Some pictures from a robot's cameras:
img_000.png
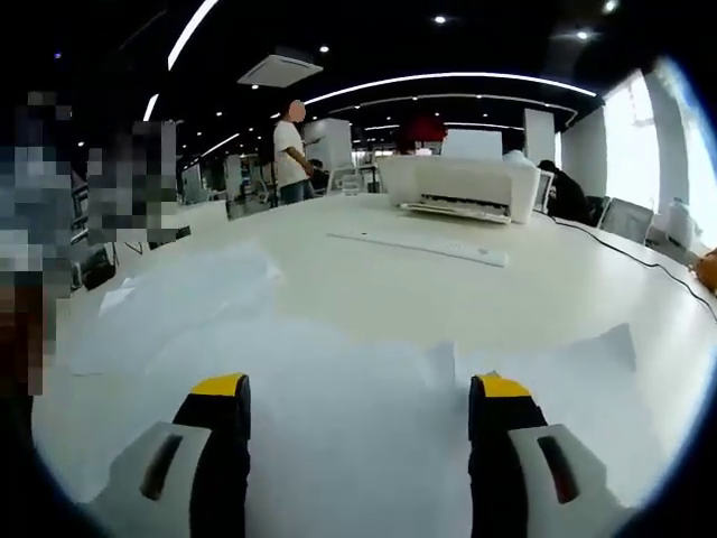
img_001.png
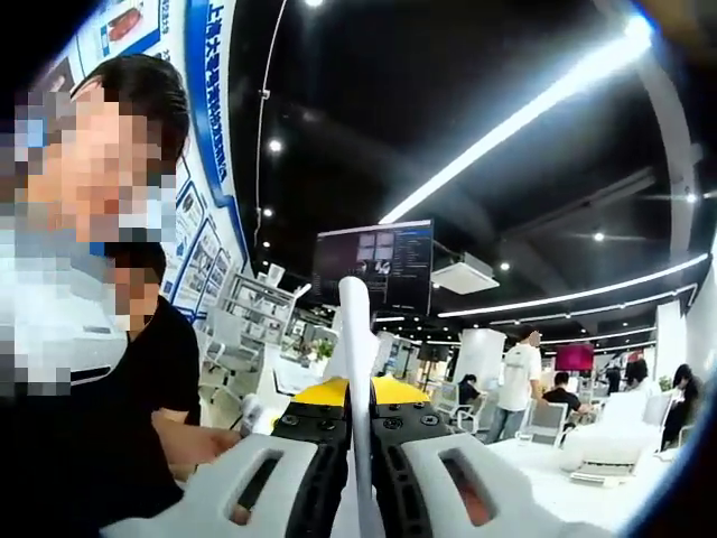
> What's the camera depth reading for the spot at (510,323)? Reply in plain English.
About 4806 millimeters.
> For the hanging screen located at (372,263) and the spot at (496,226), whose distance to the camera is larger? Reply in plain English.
Probably the spot at (496,226).
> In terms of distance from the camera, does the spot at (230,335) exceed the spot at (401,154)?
yep
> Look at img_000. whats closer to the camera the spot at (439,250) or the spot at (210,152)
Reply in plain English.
The spot at (439,250) is closest.
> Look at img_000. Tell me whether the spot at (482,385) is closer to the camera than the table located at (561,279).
yep
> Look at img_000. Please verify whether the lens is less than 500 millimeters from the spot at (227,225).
nope
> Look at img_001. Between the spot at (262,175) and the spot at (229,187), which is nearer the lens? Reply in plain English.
Closer: the spot at (229,187)
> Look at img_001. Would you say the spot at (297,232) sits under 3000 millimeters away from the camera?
nope
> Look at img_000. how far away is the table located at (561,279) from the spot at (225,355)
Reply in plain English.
Looks like 357 millimeters.
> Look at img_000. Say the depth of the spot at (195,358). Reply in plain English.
Around 138 millimeters.
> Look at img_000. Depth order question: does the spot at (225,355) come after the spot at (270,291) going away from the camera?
nope
